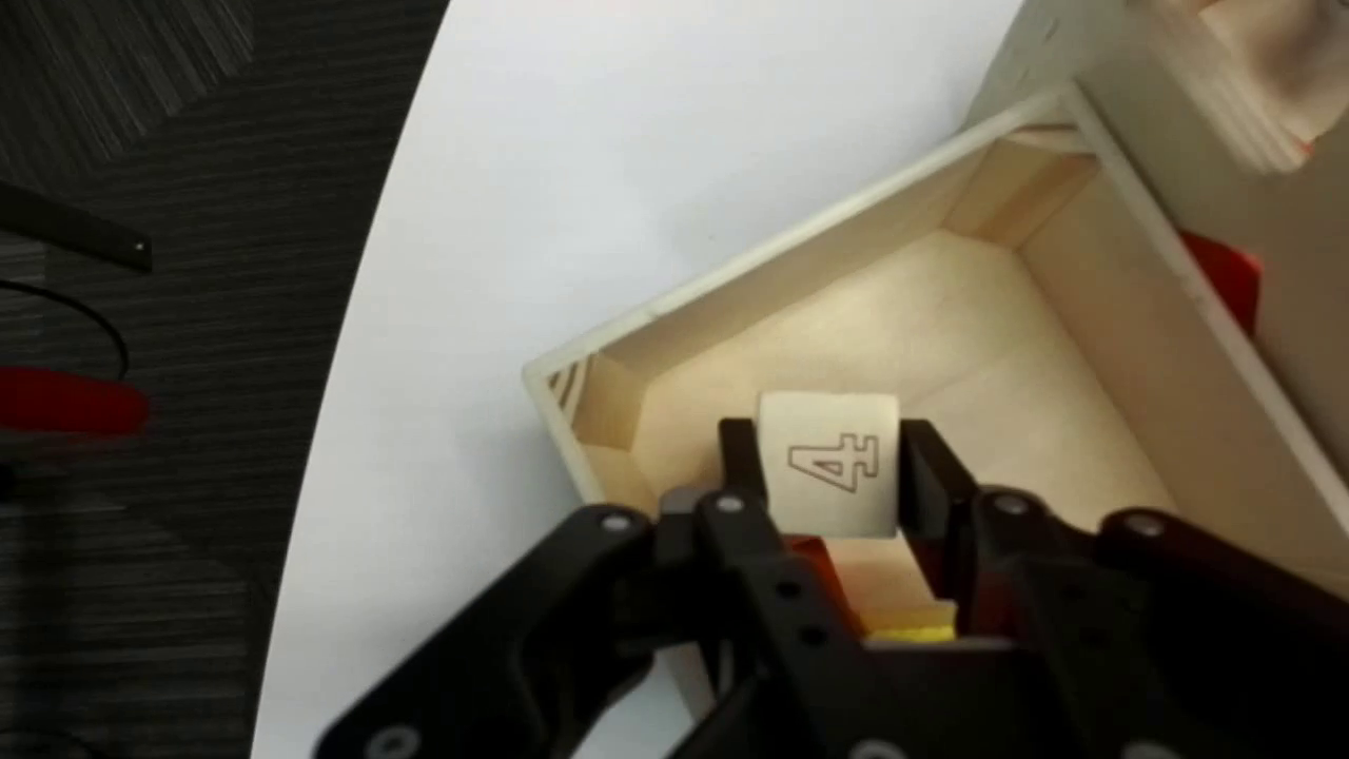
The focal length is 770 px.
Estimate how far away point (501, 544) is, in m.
0.231
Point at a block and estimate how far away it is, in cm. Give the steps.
Position in the image: (828, 464)
Edge pixels: (824, 536), (827, 392)
Span in pixels = sqrt((827 - 824)**2 + (536 - 392)**2) = 144 px
Physical span ~ 3.0 cm
Distance = focal length * physical span / span in pixels = 770 * 3.0 / 144 = 16.0 cm
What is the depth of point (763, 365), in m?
0.223
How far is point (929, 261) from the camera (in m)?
0.222
